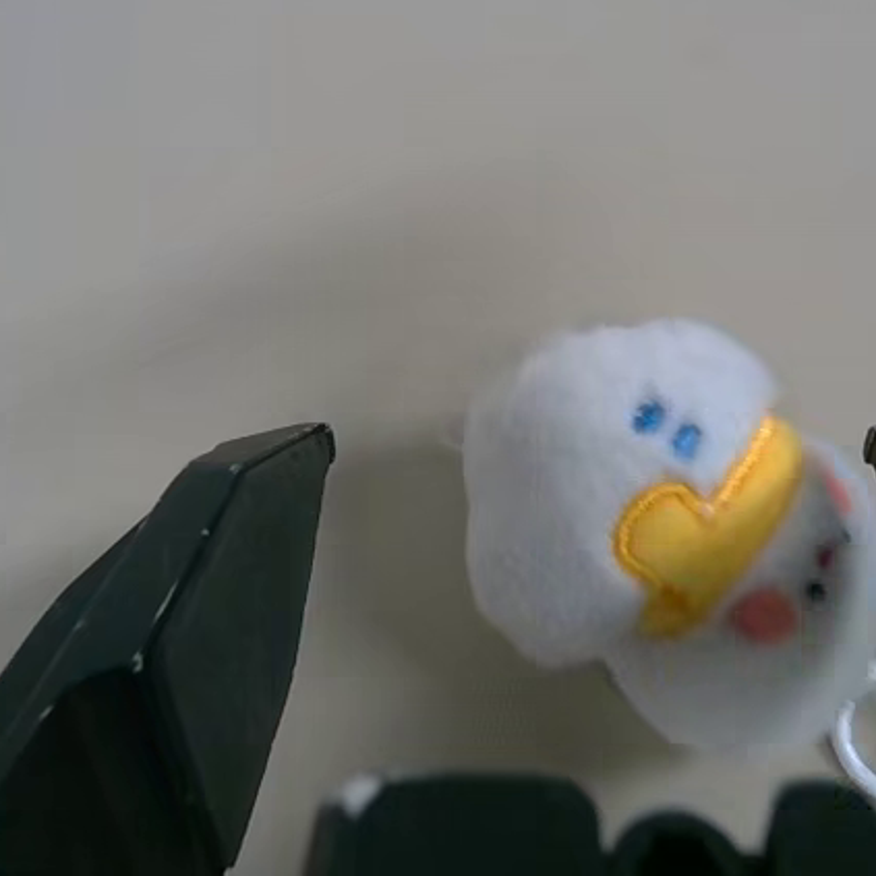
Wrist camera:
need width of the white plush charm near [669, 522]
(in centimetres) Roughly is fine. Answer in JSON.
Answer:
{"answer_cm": 6}
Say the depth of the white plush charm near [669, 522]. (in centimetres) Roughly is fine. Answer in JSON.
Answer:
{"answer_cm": 11}
